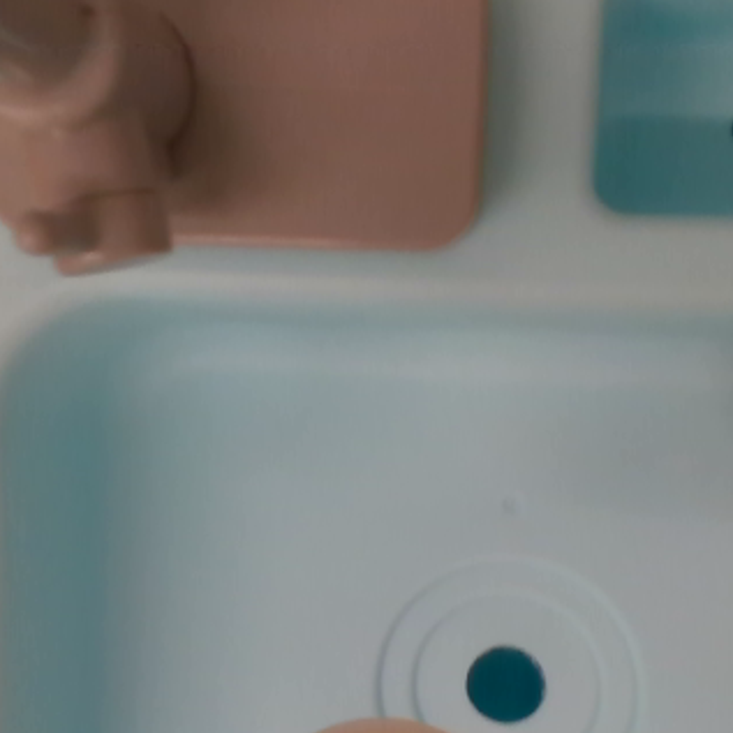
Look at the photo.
For the sink at (179, 519) to reach the location of the drain at (505, 685), what distances along the camera's left/right, up/down and forward/back are needed?
A) 7.4 centimetres to the left, then 3.8 centimetres down, then 0.1 centimetres back
B) 7.4 centimetres to the right, then 3.8 centimetres down, then 0.1 centimetres back
C) 7.4 centimetres to the right, then 3.8 centimetres up, then 0.1 centimetres back
D) 7.4 centimetres to the left, then 3.8 centimetres up, then 0.1 centimetres back
B)
Suppose the fingers open to 4 centimetres. Is the drain narrow enough to slip between them?
A) Yes
B) No
A)
In the wrist camera image, does the drain need to be moved right or left to be at the pinkish faucet?
A) right
B) left
B)
Thinking about the pinkish faucet, would the sink at (179, 519) need to go farther away from the camera or closer to the camera to end up in the same spot?
A) farther
B) closer
B)
Picture-wise, does getting the drain to the pinkish faucet require moving it down or up?
A) down
B) up
B)
